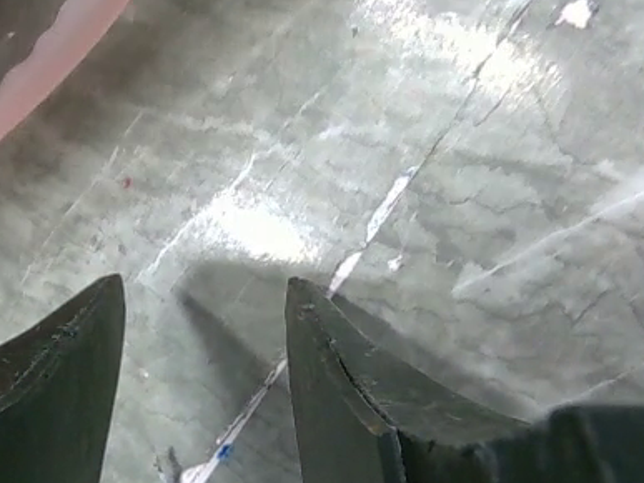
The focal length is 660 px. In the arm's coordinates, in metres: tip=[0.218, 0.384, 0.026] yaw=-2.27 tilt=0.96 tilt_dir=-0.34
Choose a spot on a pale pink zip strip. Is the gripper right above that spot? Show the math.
Pale pink zip strip: at (25, 77)
Going straight down, the gripper lands at: (228, 290)
Gap right in the image ~ -0.060 m
Gap up in the image ~ 0.057 m
Image right, in the arm's axes = (cos(yaw), sin(yaw)) = (cos(-2.27), sin(-2.27)) = (-0.644, -0.765)
Image up, in the arm's axes = (-sin(yaw), cos(yaw)) = (0.765, -0.644)
Move = gap right * image right + gap up * image up = -0.060 * (-0.644, -0.765) + 0.057 * (0.765, -0.644) = (0.082, 0.009) m
Target = tip + move = (0.218, 0.384) + (0.082, 0.009) = (0.300, 0.393) m
Length of the move = sqrt(0.082**2 + 0.009**2) = 0.082 m
Lined up (within 0.02 m)? 0.082 >= 0.02, so no
